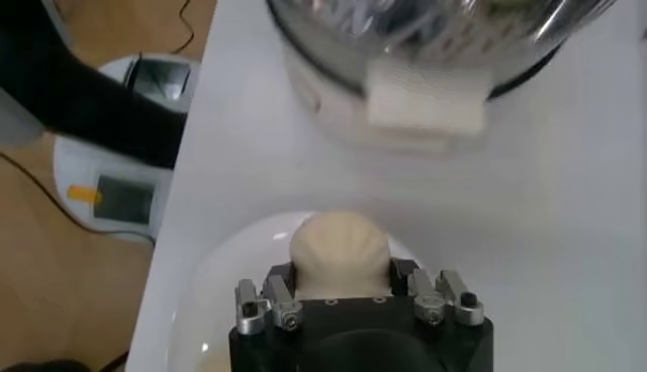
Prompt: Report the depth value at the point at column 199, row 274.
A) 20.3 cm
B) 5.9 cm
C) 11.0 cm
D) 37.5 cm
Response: D) 37.5 cm

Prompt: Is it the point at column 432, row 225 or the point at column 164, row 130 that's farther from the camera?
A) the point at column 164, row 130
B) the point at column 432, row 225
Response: A) the point at column 164, row 130

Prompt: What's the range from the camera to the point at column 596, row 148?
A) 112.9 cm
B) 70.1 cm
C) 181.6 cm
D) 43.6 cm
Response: D) 43.6 cm

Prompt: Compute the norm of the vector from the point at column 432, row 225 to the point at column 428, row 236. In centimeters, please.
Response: 1.4 cm

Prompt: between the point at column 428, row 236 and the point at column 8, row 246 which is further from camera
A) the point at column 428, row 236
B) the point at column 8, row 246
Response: B) the point at column 8, row 246

